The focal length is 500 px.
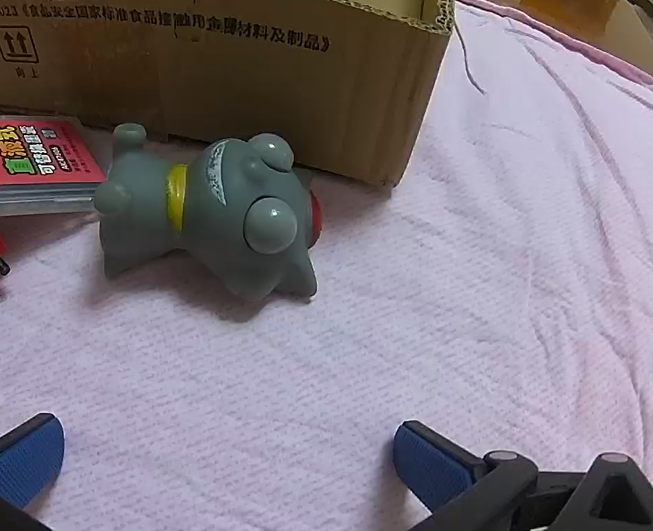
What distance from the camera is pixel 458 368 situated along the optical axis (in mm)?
171

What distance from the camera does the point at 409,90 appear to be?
16.1cm

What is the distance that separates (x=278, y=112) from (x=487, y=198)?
9.8 cm

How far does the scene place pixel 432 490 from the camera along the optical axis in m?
0.110

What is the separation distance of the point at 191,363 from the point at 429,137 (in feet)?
0.490

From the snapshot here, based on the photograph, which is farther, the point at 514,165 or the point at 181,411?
the point at 514,165

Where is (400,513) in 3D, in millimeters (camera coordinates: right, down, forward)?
(25, 74, 141)

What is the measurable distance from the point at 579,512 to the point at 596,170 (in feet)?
0.739

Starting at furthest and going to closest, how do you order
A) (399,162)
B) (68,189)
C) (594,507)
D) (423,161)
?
(423,161)
(399,162)
(68,189)
(594,507)

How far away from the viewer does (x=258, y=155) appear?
6.20 inches

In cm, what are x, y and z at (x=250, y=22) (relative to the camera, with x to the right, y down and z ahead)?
(-2.2, -7.9, 15.1)

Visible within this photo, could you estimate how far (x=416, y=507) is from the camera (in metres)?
0.143

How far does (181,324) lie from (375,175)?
9.2cm

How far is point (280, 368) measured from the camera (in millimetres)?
160

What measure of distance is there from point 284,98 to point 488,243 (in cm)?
9.9

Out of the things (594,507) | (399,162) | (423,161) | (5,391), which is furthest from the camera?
(423,161)

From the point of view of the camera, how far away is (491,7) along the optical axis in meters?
0.335

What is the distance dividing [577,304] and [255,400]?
0.137 m

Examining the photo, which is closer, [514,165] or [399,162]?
[399,162]

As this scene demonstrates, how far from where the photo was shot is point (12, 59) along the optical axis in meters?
0.174

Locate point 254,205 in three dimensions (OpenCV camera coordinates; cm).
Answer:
(-2.1, -1.8, 14.9)

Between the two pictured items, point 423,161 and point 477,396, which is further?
point 423,161

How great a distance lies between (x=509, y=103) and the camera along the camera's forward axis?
0.263 meters
